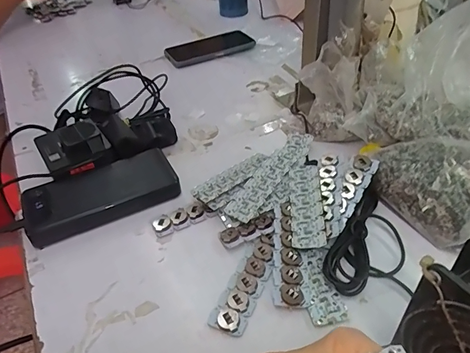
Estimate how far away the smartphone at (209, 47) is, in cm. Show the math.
Opposite edges: (168, 59), (251, 37)
Actual size parallel to the image plane ≈ 15.8 cm
Size in pixels = √((251 - 168)² + (59 - 37)²) = 86 px
Focal length ≈ 380 px
Depth = focal length · actual size / size in pixels = 380 · 15.8 / 86 = 69.8 cm
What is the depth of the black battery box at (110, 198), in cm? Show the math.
Opposite edges: (24, 229), (175, 171)
Actual size parallel to the image plane ≈ 17.2 cm
Size in pixels = √((175 - 24)² + (229 - 171)²) = 162 px
Depth = focal length · actual size / size in pixels = 380 · 17.2 / 162 = 40.3 cm
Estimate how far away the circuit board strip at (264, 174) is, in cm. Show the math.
Opposite edges: (304, 134), (235, 218)
Actual size parallel to the image plane ≈ 11.8 cm
Size in pixels = √((304 - 235)² + (218 - 134)²) = 109 px
Depth = focal length · actual size / size in pixels = 380 · 11.8 / 109 = 41.1 cm
